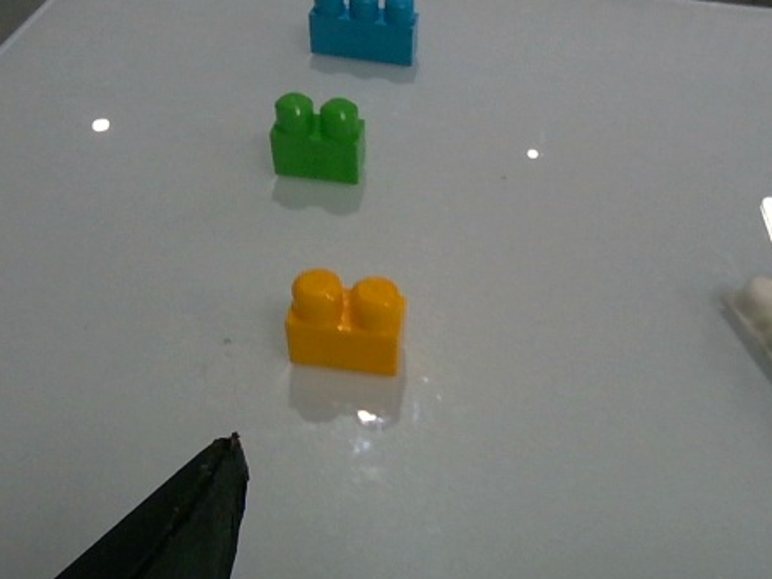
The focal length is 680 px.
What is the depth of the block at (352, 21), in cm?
64.1
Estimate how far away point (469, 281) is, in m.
0.464
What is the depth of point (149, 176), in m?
0.517
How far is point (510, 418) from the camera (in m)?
0.394
